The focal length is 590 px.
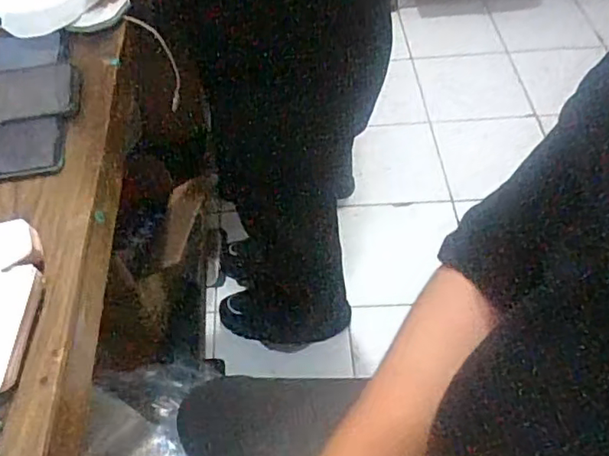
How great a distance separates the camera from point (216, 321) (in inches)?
51.96

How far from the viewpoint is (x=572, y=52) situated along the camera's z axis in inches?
69.32

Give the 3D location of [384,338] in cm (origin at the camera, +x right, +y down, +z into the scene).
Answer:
(16.4, 22.8, 124.7)

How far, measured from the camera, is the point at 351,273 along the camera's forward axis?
4.986 feet

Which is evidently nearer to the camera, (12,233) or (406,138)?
(12,233)

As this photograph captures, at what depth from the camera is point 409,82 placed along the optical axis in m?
1.715

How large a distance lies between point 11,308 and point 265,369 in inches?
34.93

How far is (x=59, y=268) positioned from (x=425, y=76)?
1.443m

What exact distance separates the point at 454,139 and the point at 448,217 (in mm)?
237

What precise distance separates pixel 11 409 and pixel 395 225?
3.944 feet

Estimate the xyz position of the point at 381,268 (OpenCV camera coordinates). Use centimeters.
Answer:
(19.3, 10.3, 152.5)

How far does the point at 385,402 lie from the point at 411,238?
113.0cm

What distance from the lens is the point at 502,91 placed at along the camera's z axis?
171.1 centimetres

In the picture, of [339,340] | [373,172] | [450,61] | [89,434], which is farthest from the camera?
[450,61]

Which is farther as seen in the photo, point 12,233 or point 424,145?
point 424,145

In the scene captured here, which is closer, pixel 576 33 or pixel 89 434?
pixel 89 434

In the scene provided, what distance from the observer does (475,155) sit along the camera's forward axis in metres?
1.622

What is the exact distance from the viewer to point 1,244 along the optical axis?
448 mm

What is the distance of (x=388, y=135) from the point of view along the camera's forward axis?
1.606 m

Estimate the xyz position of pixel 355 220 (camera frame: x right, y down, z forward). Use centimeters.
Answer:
(12.5, -1.8, 148.9)

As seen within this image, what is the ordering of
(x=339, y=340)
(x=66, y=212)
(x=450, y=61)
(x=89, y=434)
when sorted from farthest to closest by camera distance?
(x=450, y=61) > (x=339, y=340) > (x=89, y=434) > (x=66, y=212)

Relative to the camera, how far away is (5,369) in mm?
403

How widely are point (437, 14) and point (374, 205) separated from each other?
2.572 feet
